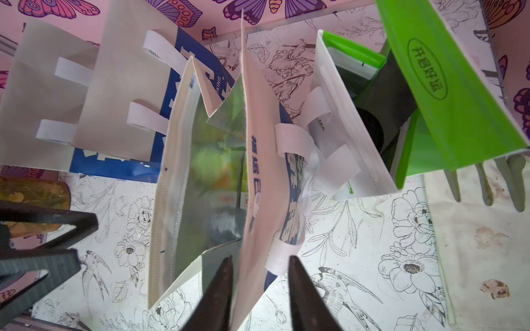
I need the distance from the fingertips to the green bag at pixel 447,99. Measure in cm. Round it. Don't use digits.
fourteen centimetres
